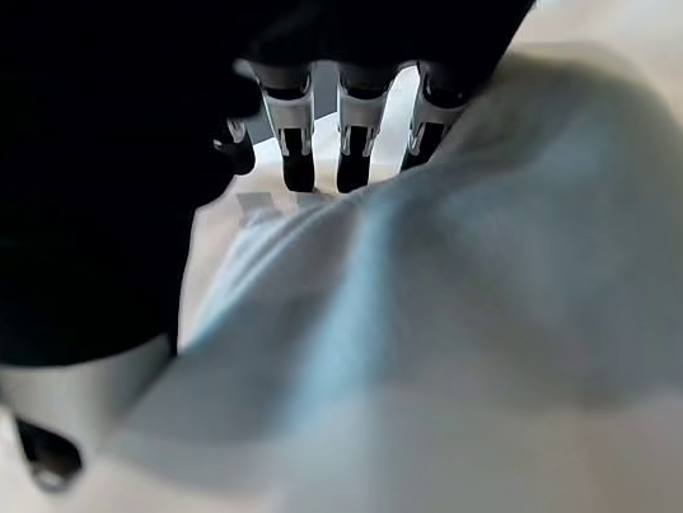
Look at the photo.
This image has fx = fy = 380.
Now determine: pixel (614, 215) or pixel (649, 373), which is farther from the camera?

pixel (614, 215)

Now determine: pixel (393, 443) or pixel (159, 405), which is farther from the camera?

pixel (159, 405)

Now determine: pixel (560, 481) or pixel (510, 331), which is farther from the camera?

pixel (510, 331)

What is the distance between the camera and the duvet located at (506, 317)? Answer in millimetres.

about 100 millimeters

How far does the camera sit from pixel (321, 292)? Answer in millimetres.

about 110 millimeters

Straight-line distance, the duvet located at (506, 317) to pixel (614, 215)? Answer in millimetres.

about 48 millimeters

